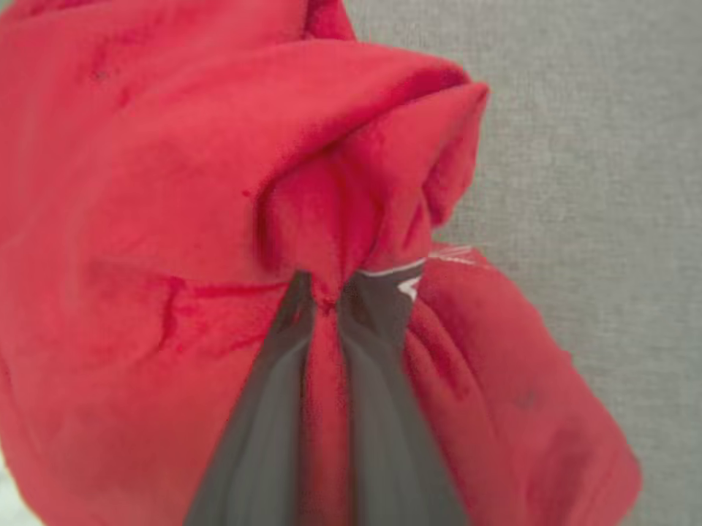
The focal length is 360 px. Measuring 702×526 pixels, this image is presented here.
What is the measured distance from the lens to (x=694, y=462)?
0.11 meters

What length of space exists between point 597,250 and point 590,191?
0.073ft

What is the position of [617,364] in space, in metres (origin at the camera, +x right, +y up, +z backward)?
(0.089, -0.034, -0.120)

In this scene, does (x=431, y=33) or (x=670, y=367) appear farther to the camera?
(x=431, y=33)

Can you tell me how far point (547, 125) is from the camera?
0.443ft

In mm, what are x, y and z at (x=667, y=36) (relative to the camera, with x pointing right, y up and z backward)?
(132, 94, -141)

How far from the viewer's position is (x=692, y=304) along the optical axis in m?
0.12

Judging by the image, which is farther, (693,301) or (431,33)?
(431,33)

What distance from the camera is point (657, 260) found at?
12.4 centimetres

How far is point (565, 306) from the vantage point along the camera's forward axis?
0.405ft

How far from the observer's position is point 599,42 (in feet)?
0.46

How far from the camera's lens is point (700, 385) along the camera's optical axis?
0.384 ft

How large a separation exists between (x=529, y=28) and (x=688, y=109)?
7.0cm

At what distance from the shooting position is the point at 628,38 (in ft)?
0.46

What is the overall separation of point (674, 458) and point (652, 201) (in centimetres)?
8.8
